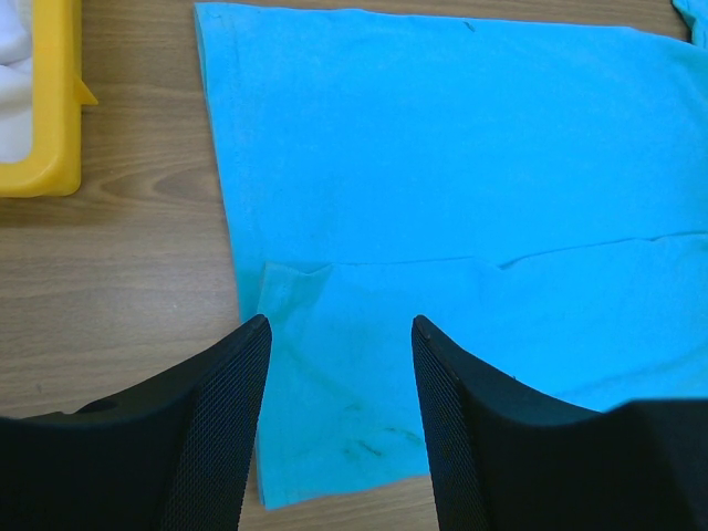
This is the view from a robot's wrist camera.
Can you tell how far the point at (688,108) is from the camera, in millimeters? 341 millimeters.
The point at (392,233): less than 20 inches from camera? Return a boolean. True
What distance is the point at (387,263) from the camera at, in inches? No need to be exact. 11 inches.
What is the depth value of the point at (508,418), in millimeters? 62 millimeters.
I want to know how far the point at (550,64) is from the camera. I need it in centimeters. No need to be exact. 32 centimeters.
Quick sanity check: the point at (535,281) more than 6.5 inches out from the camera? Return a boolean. True
